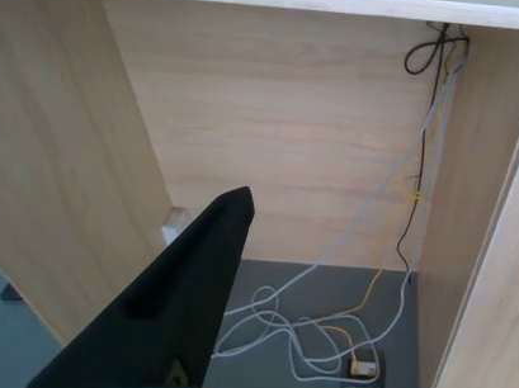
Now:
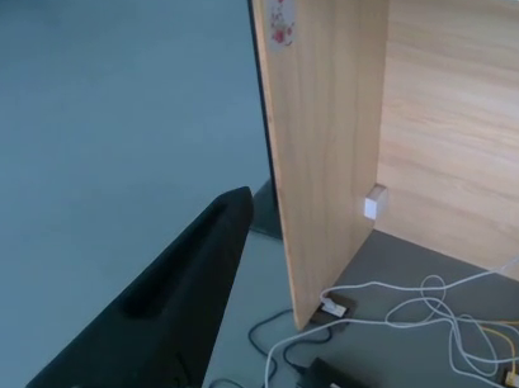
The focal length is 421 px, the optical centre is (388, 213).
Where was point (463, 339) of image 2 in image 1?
[302, 344]
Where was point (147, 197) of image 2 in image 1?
out of view
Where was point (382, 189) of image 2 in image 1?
[180, 212]
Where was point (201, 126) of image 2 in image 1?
out of view
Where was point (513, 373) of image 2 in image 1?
[355, 361]
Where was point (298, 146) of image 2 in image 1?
[3, 196]
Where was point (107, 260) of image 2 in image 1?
out of view
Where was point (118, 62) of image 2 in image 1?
out of view
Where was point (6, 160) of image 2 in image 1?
out of view
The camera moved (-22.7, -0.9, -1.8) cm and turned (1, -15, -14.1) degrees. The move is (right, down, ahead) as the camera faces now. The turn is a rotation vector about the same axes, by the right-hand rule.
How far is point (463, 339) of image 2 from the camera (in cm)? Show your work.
Match in image 1: (302, 344)
Lens distortion: small
With the camera's turn undone = (302, 344) rotated by (-1, 15, 14.1) degrees = (383, 337)
Shift in x = 383 − 463 = -80 px
Pixels from centre = 383 − 388 = -5 px
Depth = (focal length × move right − pixels from centre × move ahead) ÷ shift = (421 × (-22.7) − (-5) × (-1.8)) ÷ (-80) = (-9556.7 − 9) ÷ (-80) = -9565.7 ÷ (-80) = 119.6 cm
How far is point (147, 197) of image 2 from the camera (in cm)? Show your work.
Match in image 1: out of view, so can't triangulate
Estimated depth ≈ 153.1 cm
